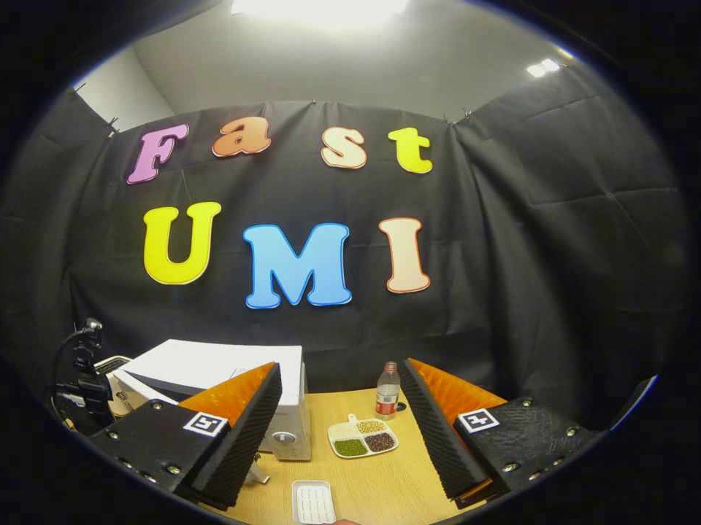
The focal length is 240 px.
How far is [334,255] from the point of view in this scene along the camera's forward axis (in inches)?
31.26

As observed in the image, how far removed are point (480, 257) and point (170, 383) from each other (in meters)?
1.08

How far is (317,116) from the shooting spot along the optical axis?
822mm

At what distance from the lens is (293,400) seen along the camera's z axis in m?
0.32

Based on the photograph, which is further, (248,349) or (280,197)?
(280,197)

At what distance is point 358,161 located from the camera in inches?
33.26

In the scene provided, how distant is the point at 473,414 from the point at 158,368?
58.2 centimetres

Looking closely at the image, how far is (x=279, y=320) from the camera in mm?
731

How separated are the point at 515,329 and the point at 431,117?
3.952 feet

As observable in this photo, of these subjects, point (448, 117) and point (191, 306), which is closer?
point (191, 306)

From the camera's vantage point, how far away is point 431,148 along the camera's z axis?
931 millimetres

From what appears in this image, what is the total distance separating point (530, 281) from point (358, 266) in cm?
65.7

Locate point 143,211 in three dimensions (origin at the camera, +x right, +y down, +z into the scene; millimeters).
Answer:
(-787, -229, 609)

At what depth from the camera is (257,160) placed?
2.448 ft

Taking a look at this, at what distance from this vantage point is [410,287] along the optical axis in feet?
2.77

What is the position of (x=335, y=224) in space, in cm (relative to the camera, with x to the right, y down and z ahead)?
(-5.1, -14.8, 80.2)

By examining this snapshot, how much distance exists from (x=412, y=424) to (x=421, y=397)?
1.911 feet

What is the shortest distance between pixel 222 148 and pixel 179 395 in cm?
92.7

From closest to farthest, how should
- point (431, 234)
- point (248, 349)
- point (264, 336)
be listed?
point (248, 349)
point (264, 336)
point (431, 234)

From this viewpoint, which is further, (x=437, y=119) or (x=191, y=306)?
(x=437, y=119)

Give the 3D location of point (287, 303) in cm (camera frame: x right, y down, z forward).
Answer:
(-20.8, 15.5, 74.3)

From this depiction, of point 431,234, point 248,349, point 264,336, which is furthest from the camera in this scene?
point 431,234

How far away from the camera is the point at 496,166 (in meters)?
0.77
